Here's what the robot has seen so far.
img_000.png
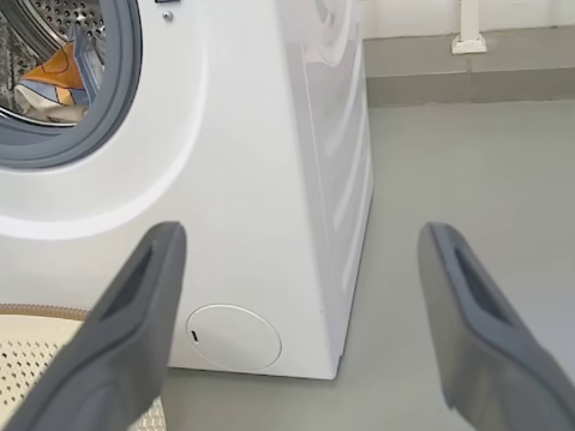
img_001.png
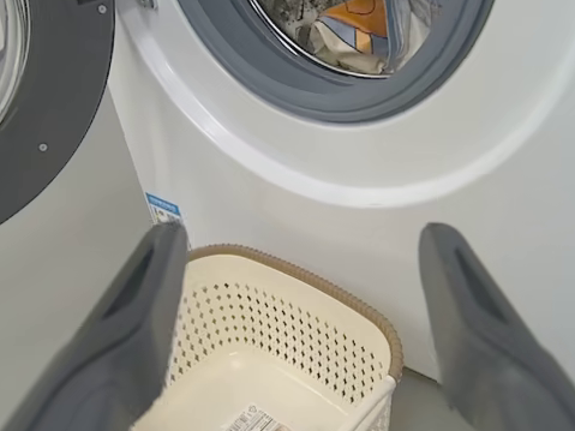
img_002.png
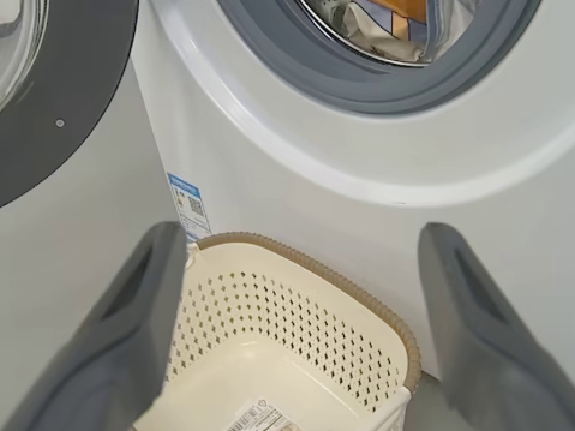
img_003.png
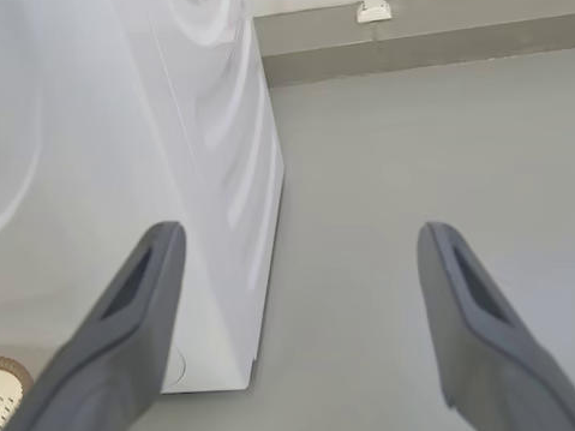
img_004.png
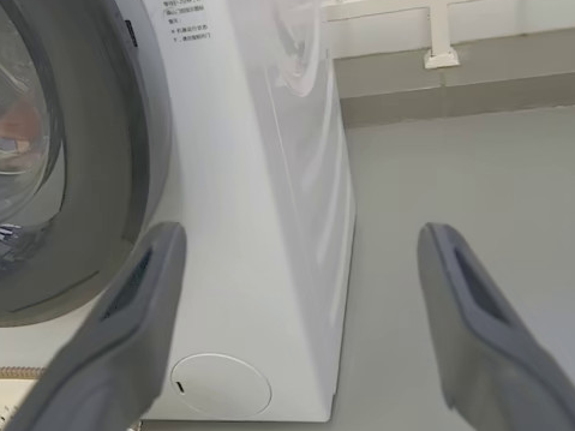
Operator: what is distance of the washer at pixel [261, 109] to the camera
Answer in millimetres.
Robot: Around 427 millimeters
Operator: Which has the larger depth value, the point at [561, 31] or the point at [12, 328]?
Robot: The point at [561, 31]
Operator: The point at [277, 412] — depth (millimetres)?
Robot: Around 601 millimeters
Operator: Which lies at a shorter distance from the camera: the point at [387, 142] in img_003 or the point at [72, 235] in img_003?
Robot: The point at [72, 235] in img_003
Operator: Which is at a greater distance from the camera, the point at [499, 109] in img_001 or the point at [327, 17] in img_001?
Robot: The point at [327, 17] in img_001
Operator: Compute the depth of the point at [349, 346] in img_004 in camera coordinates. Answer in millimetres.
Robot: Around 701 millimeters
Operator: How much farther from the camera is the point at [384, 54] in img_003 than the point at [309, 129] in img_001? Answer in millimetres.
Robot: 525 millimeters
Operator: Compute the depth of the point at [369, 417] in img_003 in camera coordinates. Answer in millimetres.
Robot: Around 542 millimeters
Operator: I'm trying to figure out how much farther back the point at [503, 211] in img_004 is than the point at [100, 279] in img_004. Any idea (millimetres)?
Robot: Around 375 millimeters
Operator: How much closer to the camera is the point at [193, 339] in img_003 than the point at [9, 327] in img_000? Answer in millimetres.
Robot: 118 millimeters
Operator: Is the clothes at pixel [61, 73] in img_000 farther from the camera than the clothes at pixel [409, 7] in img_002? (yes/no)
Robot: Yes
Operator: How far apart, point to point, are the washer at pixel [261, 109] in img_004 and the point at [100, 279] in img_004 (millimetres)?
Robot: Around 186 millimeters
